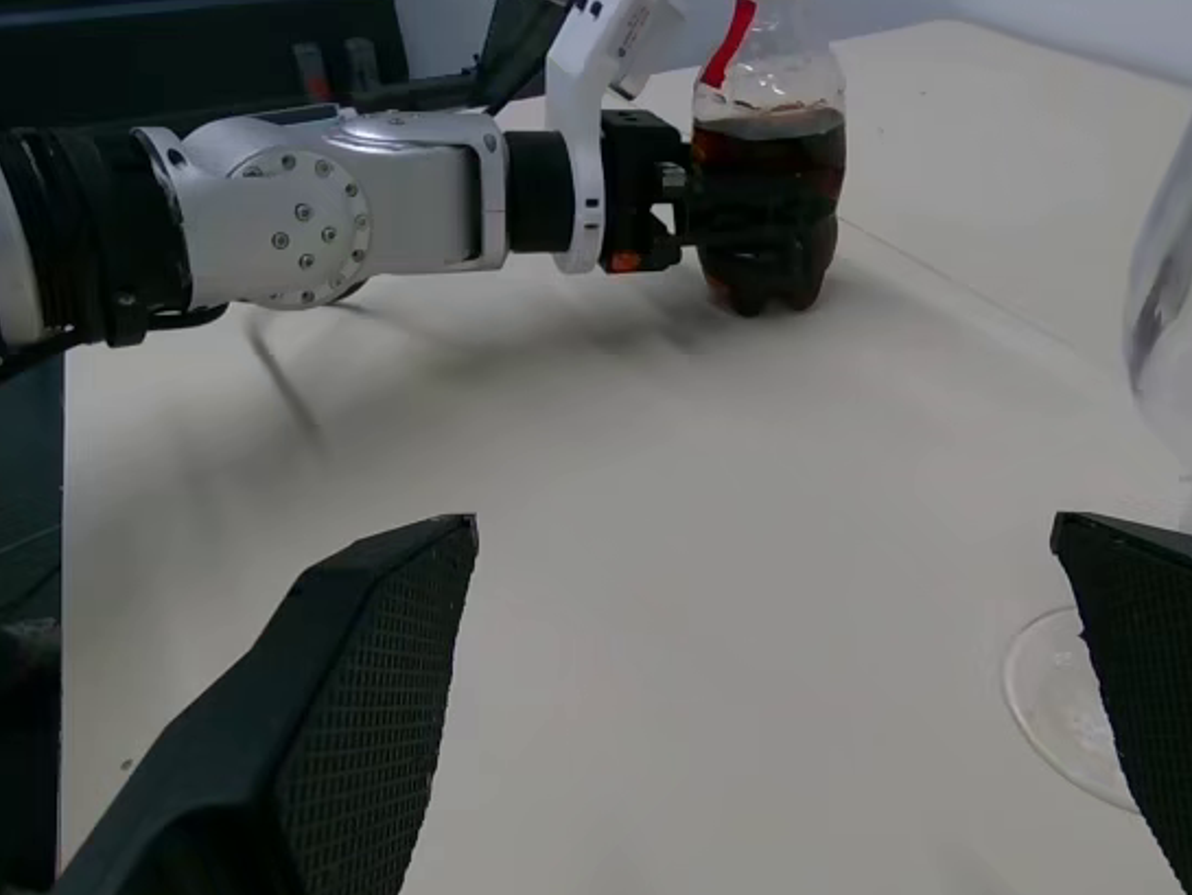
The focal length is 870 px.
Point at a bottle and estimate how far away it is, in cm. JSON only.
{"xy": [766, 145], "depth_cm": 35.6}
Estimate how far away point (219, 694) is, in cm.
6.2
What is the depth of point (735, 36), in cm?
34.8
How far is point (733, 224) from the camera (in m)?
0.37
